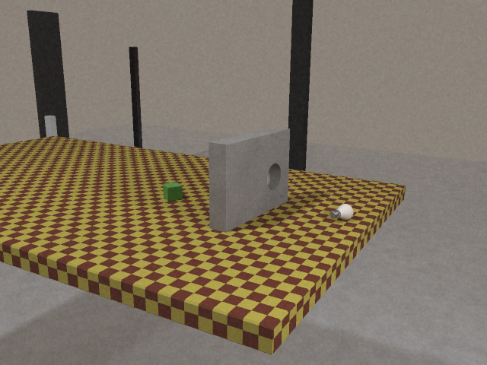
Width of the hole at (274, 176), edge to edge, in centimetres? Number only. 4.3
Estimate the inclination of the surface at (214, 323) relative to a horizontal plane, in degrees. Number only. 90
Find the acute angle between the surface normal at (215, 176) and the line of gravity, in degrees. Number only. 90
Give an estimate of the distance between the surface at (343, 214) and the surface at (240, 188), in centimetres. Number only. 16.0
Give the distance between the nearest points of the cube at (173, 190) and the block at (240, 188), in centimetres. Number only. 12.0
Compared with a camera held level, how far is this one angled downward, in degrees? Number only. 15
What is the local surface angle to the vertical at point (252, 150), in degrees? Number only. 0
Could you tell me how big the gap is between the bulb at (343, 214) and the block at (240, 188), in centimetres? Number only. 9.9
